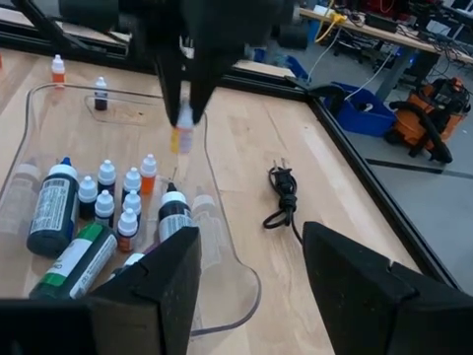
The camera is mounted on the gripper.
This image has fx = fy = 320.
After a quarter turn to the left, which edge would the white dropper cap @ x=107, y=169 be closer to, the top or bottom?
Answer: bottom
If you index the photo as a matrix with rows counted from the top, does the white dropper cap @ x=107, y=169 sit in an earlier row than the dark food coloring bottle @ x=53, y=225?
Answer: yes
